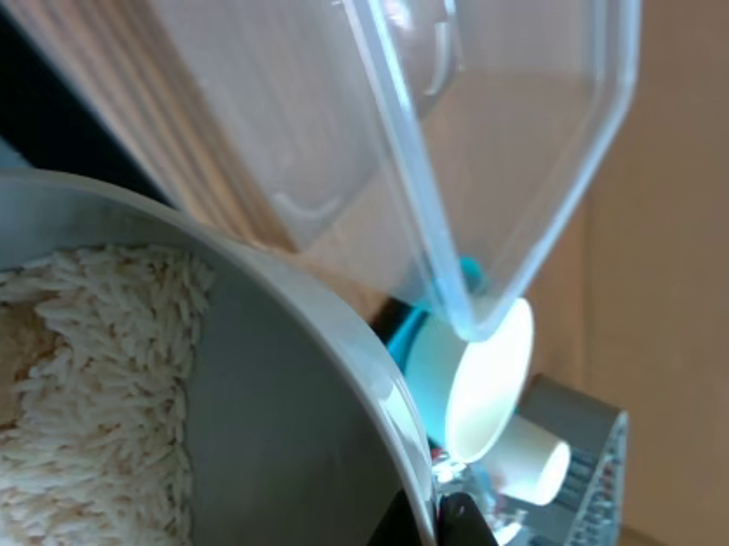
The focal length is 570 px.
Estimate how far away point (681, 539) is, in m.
1.18
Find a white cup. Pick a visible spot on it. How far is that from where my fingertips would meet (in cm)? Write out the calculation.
Where the fingertips would meet: at (427, 514), depth ≈ 9.5 cm
White cup: at (526, 461), depth ≈ 46.0 cm
Forward = object depth − fingertip depth = 46.0 − 9.5 = 36.5 cm
Right of the fingertips ≈ 7.7 cm
Down from the fingertips ≈ 8.6 cm
Straight-line distance = √(forward² + right² + down²) = √(36.5² + 7.7² + 8.6²) = 38.3 cm
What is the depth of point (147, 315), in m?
0.10
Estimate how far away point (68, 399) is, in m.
0.10
